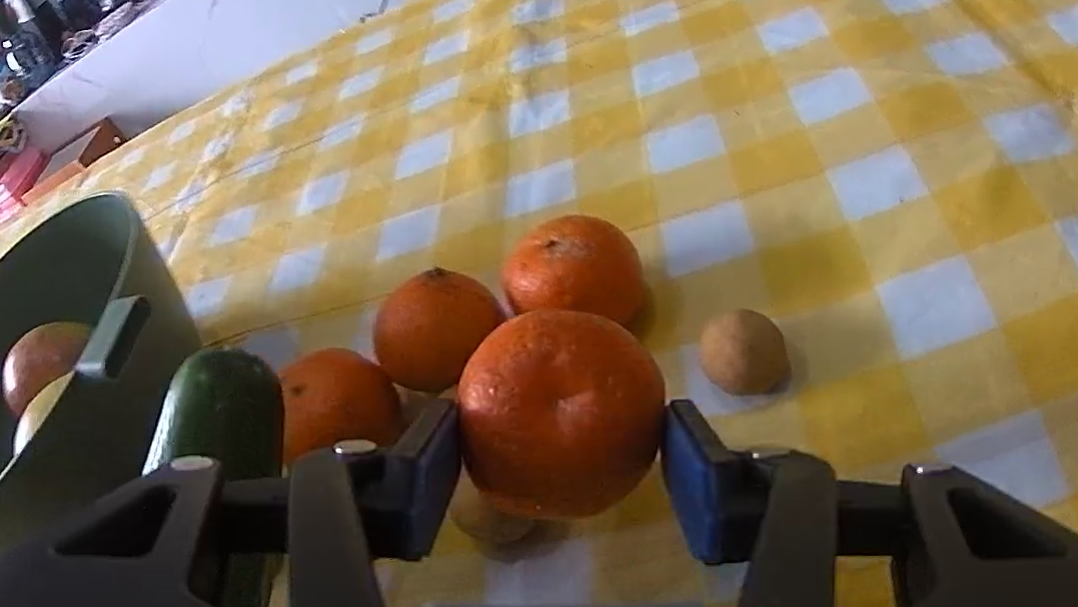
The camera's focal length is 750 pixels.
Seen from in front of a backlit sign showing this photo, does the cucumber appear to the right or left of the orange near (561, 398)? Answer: Left
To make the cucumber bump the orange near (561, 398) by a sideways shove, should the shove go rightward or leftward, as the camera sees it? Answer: Rightward
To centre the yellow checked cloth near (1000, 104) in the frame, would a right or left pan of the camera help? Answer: Right
